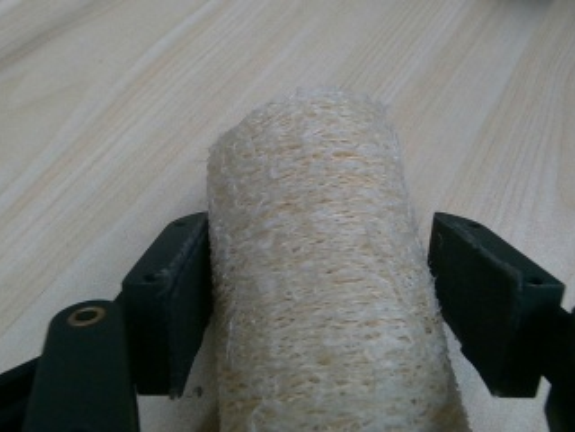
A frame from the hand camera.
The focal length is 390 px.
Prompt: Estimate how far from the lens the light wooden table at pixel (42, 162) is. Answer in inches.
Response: Around 5.0 in.

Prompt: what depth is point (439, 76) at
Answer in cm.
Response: Roughly 15.4 cm from the viewpoint.

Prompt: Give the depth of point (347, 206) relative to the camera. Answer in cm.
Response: Roughly 6.8 cm from the viewpoint.

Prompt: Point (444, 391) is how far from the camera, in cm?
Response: The depth is 6.2 cm.

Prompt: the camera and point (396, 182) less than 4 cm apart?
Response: No

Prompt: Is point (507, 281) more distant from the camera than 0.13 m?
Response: No

